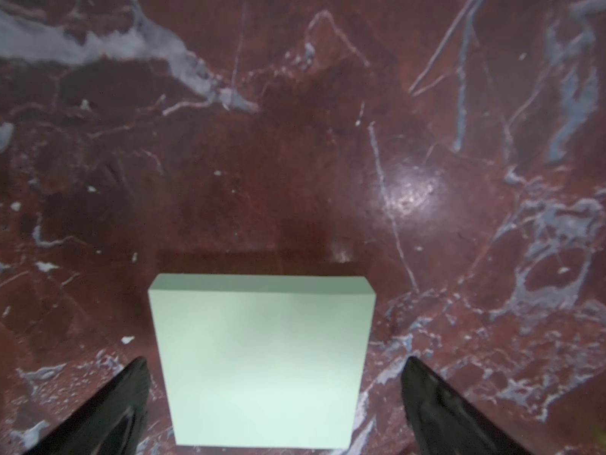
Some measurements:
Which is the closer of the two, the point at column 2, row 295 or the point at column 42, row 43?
It looks like the point at column 42, row 43 is nearer.

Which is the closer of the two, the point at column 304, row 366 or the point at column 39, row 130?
It looks like the point at column 39, row 130 is nearer.

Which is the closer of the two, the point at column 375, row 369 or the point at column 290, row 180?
It looks like the point at column 290, row 180 is nearer.

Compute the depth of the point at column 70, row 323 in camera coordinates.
It's about 0.094 m away.

